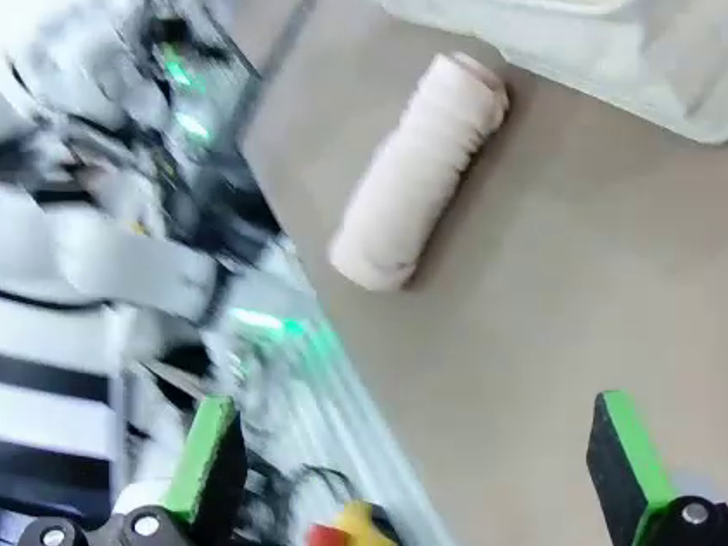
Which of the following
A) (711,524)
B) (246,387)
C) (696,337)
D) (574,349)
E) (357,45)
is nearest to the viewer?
(711,524)

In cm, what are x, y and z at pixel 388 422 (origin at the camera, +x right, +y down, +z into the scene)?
(2.0, 12.9, 52.8)

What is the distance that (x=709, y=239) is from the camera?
32.8 cm

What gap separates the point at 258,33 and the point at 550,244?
6.159 feet

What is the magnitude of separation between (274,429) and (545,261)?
680 millimetres

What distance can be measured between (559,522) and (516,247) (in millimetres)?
207

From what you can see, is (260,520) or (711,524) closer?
(711,524)

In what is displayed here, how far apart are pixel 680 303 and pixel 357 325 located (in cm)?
34.3

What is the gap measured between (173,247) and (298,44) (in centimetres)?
41.4

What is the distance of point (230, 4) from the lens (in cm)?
272.1

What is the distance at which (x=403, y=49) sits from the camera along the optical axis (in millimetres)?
719

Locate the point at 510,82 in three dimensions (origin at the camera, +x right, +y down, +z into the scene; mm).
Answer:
(130, -171, 530)

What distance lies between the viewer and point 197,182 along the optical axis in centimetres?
198.2

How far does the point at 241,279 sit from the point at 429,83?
2.052ft

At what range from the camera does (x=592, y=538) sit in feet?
1.087

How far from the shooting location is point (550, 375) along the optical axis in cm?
39.9

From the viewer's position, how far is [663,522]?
0.089 m

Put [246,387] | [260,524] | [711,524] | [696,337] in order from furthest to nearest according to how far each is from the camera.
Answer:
1. [246,387]
2. [260,524]
3. [696,337]
4. [711,524]

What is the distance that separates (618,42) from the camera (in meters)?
0.290

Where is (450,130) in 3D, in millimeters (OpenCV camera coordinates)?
(69, -116, 495)

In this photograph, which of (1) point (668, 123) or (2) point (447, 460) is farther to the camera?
(2) point (447, 460)

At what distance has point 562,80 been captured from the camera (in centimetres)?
46.3

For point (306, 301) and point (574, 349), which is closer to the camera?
point (574, 349)
